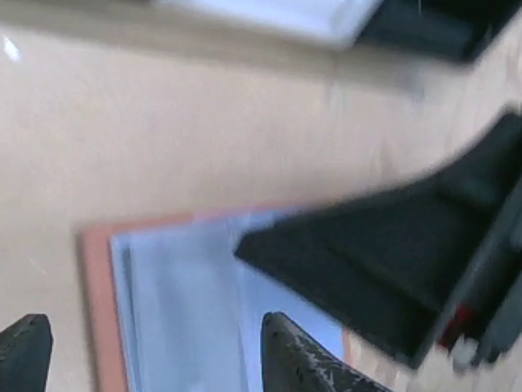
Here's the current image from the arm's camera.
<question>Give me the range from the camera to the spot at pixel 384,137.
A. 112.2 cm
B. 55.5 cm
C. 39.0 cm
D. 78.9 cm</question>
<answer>C</answer>
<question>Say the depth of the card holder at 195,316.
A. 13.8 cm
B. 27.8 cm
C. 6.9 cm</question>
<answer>B</answer>
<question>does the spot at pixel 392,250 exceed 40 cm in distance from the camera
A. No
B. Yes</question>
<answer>A</answer>
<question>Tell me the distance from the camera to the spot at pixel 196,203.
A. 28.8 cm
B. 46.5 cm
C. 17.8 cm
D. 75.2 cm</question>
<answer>A</answer>
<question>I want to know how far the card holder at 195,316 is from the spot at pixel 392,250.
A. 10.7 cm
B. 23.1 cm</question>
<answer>A</answer>
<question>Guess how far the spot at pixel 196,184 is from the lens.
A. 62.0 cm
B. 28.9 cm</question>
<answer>B</answer>
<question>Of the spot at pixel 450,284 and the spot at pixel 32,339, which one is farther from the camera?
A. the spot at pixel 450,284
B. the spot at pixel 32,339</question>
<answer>A</answer>
